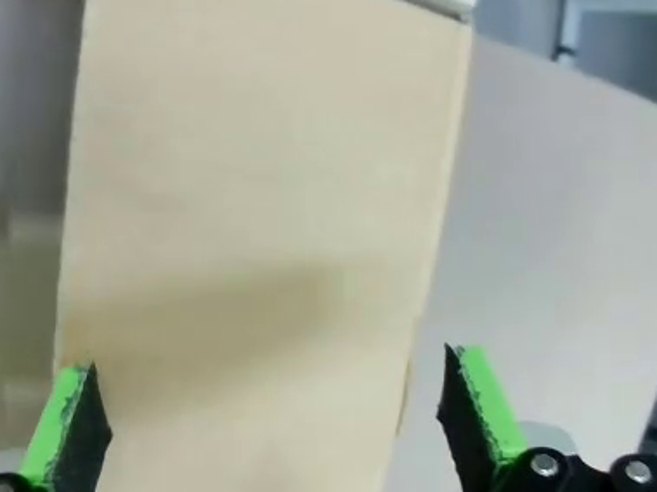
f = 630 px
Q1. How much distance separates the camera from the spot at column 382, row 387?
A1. ~8.0 inches

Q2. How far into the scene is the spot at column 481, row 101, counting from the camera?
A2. ~13.7 inches

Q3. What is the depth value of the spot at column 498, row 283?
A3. ~15.5 inches

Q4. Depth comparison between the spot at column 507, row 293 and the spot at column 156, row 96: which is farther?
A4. the spot at column 507, row 293

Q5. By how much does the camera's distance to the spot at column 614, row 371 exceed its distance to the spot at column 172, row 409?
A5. ~14.0 inches

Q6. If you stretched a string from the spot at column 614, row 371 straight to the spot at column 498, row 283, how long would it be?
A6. ~8.3 inches

